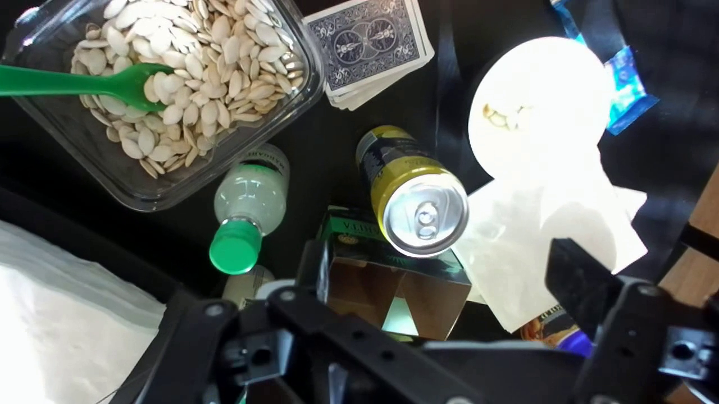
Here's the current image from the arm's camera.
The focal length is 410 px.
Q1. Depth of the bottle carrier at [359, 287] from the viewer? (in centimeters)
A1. 32

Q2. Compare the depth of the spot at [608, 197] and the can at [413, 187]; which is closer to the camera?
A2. can at [413, 187]

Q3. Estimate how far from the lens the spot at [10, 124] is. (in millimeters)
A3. 334

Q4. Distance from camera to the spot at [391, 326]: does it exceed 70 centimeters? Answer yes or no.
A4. No

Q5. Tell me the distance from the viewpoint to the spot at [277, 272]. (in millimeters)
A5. 416

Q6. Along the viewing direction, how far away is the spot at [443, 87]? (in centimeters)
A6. 37

